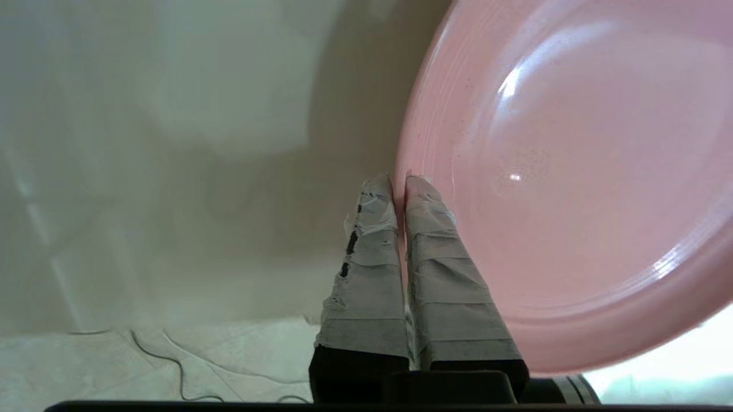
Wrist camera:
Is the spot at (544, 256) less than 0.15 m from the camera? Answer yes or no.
no
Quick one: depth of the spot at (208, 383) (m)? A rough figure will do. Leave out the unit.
1.36
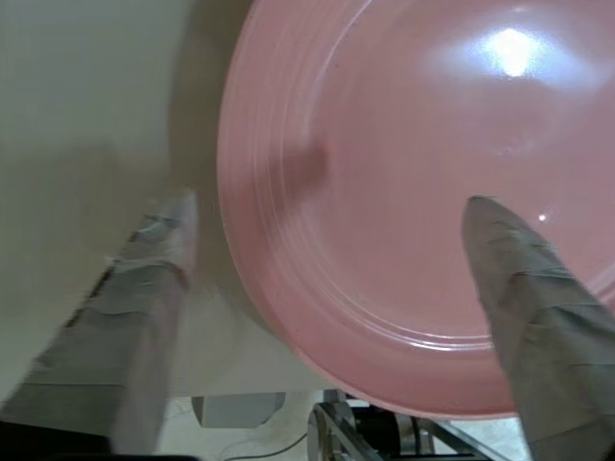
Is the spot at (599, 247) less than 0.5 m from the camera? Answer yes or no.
yes
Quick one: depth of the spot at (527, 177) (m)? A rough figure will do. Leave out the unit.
0.19
